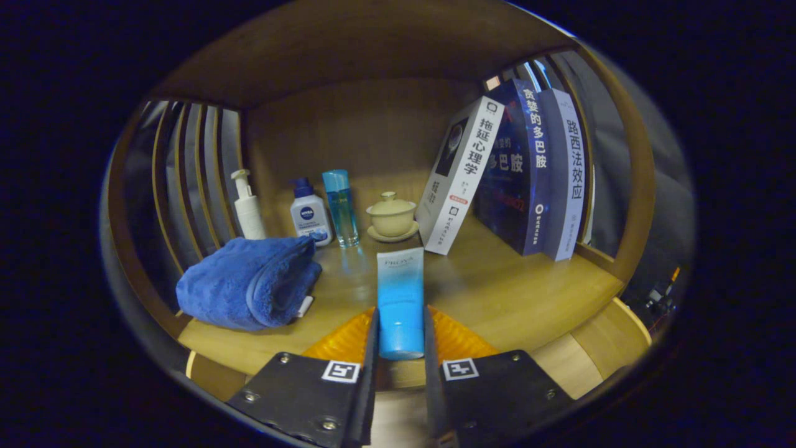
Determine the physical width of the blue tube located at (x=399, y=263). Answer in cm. 3.3 centimeters
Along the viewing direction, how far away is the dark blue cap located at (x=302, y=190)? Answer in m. 0.305 meters
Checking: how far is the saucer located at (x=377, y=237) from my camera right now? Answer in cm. 32.3 centimeters
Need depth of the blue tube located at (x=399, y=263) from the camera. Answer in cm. 15.5 centimeters
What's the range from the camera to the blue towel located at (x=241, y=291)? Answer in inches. 4.9 inches
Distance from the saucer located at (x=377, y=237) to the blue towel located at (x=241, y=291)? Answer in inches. 8.9 inches
